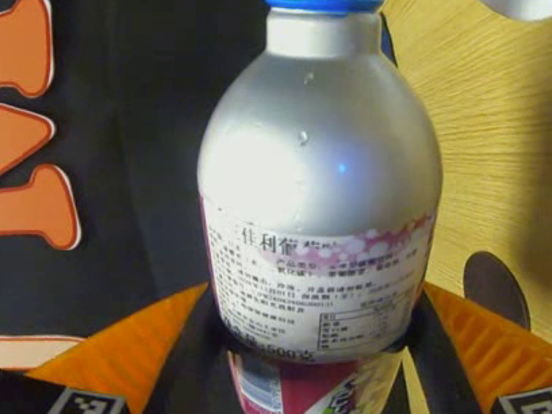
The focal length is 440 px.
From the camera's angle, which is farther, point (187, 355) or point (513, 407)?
point (187, 355)

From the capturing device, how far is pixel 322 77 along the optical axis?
0.09 metres

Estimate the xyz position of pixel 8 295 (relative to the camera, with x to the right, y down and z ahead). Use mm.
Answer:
(-340, 149, 475)

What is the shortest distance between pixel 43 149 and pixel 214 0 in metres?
0.30

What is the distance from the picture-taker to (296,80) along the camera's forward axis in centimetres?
8.7

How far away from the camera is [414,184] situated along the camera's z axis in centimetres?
9.1

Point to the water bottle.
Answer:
[318,164]

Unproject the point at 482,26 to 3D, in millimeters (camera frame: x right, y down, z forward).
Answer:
(114, -108, 198)

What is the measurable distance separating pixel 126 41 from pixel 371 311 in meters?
0.49

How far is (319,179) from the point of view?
8.5 centimetres

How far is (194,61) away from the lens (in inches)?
19.03

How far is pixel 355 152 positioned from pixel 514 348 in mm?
79

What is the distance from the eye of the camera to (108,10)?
460 millimetres

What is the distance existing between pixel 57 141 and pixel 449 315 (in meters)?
0.47

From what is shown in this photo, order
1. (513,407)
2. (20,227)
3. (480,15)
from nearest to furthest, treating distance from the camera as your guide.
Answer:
(513,407)
(480,15)
(20,227)

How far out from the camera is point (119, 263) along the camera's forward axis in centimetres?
48.9

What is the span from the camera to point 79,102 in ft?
1.51

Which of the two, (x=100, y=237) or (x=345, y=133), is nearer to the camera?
(x=345, y=133)
